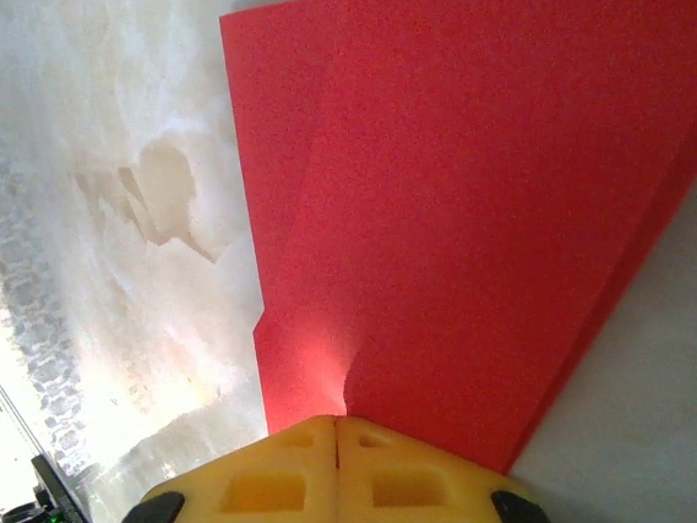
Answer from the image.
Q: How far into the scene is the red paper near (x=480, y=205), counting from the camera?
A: 5.7 cm
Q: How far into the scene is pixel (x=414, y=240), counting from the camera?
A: 6.5 cm
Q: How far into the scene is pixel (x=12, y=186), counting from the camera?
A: 21.6 cm
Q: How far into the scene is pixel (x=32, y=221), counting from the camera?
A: 21.1 cm
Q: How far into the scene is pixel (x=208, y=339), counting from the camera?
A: 12.3 cm
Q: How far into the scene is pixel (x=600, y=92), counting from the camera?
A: 4.5 cm
